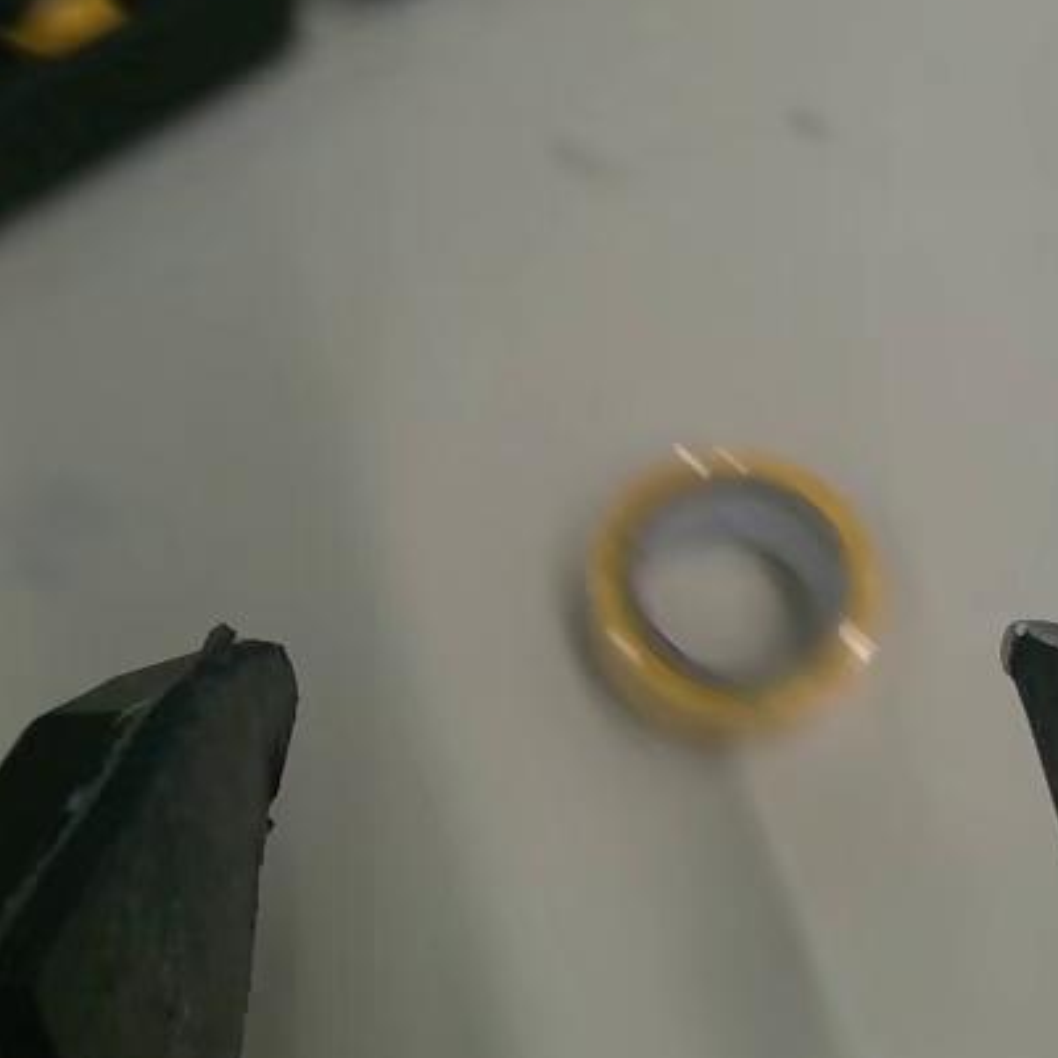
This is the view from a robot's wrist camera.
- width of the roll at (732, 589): 0.04 m
